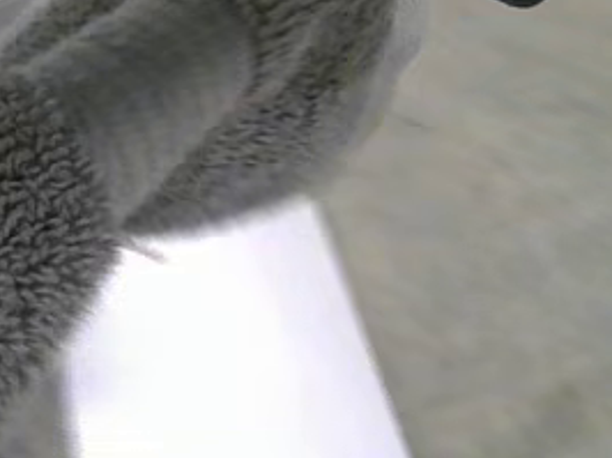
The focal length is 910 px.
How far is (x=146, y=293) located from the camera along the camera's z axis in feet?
1.412

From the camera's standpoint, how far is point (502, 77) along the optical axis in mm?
717

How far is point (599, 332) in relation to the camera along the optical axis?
0.648 meters

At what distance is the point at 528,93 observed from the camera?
0.705 m

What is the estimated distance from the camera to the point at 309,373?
0.572m

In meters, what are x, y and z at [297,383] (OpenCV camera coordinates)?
(-0.006, 0.092, 0.551)

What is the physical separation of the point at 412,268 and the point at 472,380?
0.306 feet

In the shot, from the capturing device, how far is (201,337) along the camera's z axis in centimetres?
46.3

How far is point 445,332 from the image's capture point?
0.689m

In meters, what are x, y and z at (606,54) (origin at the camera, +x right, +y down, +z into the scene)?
(0.212, -0.126, 0.687)

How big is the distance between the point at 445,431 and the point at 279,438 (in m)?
0.213

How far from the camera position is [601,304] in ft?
2.136

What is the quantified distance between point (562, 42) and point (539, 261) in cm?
16.5

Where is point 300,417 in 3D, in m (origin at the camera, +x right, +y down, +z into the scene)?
(-0.005, 0.108, 0.532)

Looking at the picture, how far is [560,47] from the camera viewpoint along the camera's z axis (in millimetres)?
703
